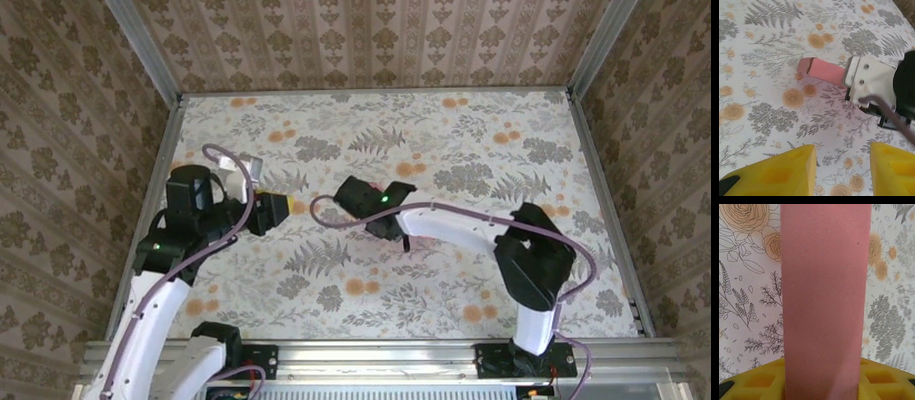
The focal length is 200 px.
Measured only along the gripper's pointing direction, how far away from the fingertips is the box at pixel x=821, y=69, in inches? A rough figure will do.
10
